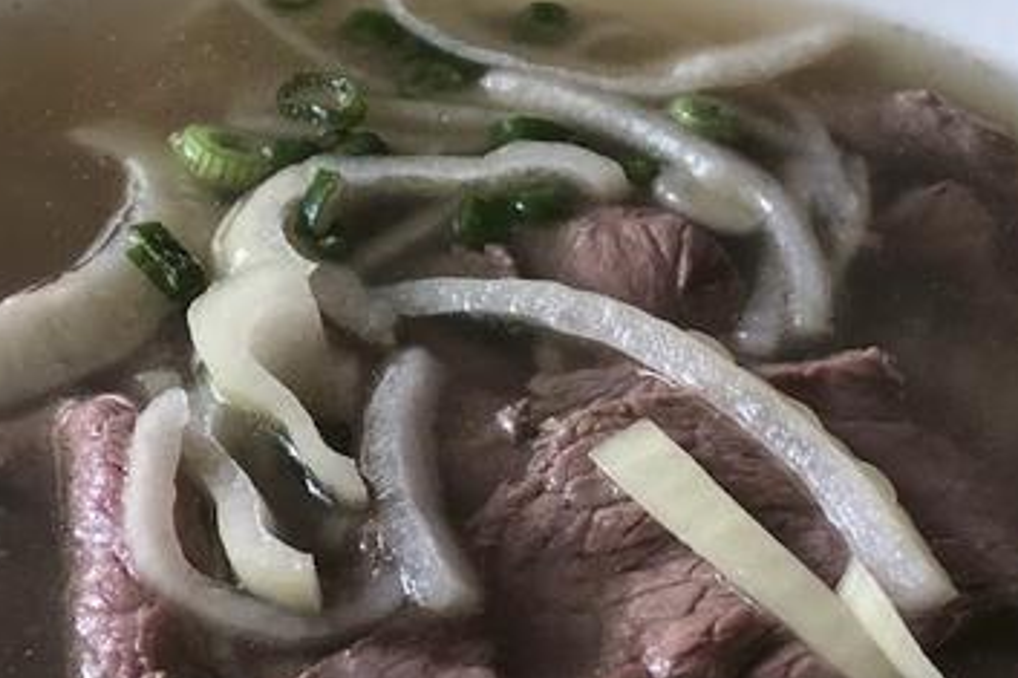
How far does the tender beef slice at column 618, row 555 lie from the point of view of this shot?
27.8 centimeters
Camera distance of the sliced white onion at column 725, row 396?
28.9 centimeters
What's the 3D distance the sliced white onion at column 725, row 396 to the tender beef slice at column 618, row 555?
2.2 centimeters
